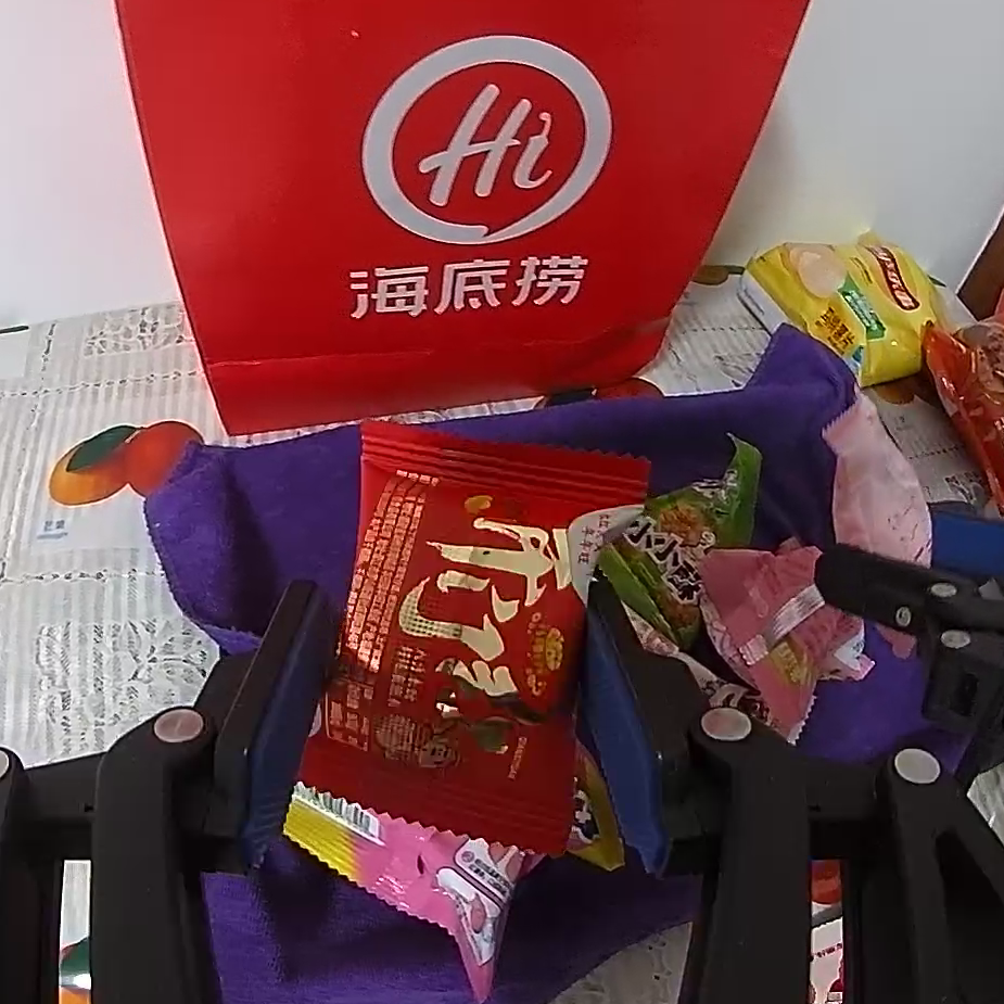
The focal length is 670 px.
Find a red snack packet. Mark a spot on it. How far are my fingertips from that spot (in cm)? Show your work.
Where the fingertips would meet: pixel (446, 599), depth ≈ 13.1 cm
Red snack packet: pixel (445, 706), depth ≈ 10.5 cm
Forward = object depth - fingertip depth = 10.5 - 13.1 = -2.6 cm
Right of the fingertips ≈ 0.0 cm
Down from the fingertips ≈ 1.2 cm
Distance = √(forward² + right² + down²) = √((-2.6)² + 0.0² + 1.2²) = 2.9 cm
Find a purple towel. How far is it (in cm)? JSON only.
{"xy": [318, 960], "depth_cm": 14.7}
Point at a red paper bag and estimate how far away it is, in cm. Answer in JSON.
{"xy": [457, 59], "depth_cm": 17.6}
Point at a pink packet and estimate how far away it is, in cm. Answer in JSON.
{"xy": [450, 881], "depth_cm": 14.2}
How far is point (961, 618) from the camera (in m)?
0.113
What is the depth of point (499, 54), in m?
0.177
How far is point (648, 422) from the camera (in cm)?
29.6
